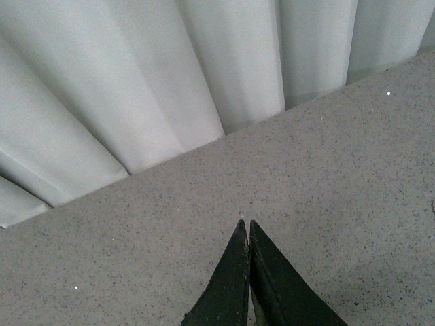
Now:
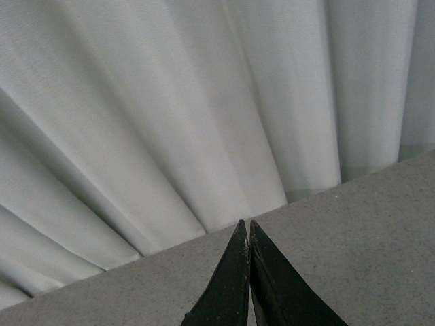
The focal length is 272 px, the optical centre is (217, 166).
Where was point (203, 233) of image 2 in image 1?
[125, 175]
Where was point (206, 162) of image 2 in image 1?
[111, 75]
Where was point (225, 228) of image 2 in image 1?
[151, 167]
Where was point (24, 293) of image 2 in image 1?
out of view
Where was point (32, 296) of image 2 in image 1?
out of view
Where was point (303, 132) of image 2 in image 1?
[237, 37]
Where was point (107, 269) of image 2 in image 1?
[6, 226]
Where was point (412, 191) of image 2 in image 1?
[360, 114]
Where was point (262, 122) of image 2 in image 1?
[184, 22]
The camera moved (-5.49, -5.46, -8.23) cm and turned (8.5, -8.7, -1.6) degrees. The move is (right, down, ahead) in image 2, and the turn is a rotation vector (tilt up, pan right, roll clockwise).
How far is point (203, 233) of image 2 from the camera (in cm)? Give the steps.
Match in image 1: (125, 175)
Lens distortion: small
Corrected for the turn = (125, 175) rotated by (-8.5, 8.7, 1.6) degrees = (167, 213)
Disparity in x = 167 - 203 = -36 px
Pixels from centre = 167 - 217 = -50 px
Depth = (focal length * move right - pixels from centre * move ahead) / disparity = (272 * (-5.49) - (-50) * (-8.23)) / (-36) = (-1493.28 - 411.5) / (-36) = -1904.78 / (-36) = 52.9 cm
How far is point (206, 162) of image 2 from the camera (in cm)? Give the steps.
Match in image 1: (111, 75)
Lens distortion: small
Corrected for the turn = (111, 75) rotated by (-8.5, 8.7, 1.6) degrees = (161, 119)
Disparity in x = 161 - 206 = -45 px
Pixels from centre = 161 - 217 = -56 px
Depth = (focal length * move right - pixels from centre * move ahead) / disparity = (272 * (-5.49) - (-56) * (-8.23)) / (-45) = (-1493.28 - 460.88) / (-45) = -1954.16 / (-45) = 43.4 cm
